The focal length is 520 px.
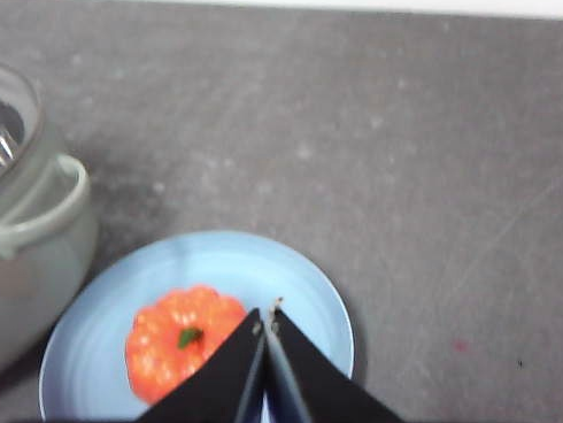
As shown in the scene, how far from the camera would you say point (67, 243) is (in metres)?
0.337

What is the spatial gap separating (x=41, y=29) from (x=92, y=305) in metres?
0.555

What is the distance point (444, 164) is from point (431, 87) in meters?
0.133

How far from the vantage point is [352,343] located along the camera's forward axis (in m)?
0.332

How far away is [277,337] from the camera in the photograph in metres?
0.109

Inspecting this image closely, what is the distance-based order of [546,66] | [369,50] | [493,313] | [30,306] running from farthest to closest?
[369,50] > [546,66] > [493,313] > [30,306]

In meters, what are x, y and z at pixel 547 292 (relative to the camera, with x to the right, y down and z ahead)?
(0.192, 0.059, 0.381)

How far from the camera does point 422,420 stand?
1.049 feet

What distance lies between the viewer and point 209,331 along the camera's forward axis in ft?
0.994

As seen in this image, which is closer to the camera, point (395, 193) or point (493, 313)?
point (493, 313)

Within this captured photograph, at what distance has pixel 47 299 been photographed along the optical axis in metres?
0.333

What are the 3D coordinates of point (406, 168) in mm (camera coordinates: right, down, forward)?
(116, -40, 487)

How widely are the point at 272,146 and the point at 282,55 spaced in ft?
0.611

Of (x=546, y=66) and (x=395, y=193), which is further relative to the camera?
(x=546, y=66)

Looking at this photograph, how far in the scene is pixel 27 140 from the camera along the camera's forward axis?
31.5 centimetres

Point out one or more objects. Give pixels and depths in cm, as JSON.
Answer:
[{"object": "pumpkin", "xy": [183, 341], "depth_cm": 29.5}]

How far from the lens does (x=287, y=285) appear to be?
38.6 centimetres

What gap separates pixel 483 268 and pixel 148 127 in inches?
14.30
